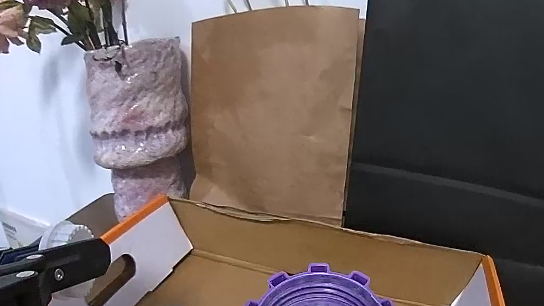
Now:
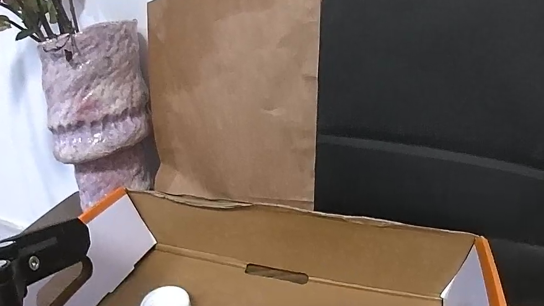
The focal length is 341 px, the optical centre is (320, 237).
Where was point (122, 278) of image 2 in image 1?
[161, 278]
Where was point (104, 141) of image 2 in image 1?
[147, 151]
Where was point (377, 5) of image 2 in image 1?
[409, 53]
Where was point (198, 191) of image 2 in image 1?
[235, 203]
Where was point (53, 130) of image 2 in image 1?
[96, 135]
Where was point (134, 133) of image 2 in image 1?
[174, 145]
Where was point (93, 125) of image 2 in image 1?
[137, 135]
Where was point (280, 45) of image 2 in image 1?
[320, 78]
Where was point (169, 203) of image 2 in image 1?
[210, 213]
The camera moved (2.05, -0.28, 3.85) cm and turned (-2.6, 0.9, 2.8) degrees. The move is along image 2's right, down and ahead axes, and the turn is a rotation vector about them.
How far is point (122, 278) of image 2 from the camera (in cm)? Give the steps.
Match in image 1: (161, 278)
Lens distortion: too large to triangulate
Depth by eye ≈ 27.4 cm
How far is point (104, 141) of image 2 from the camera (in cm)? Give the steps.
Match in image 1: (147, 151)
Lens distortion: too large to triangulate
Depth by eye ≈ 29.3 cm
